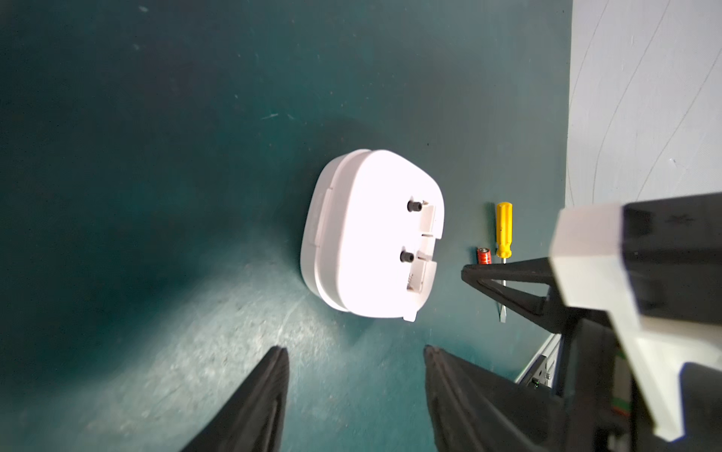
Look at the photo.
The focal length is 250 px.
How far ahead along the tool axis is the screwdriver at (503, 229) from the TCP?
A. 14.9 inches B. 8.0 inches
B
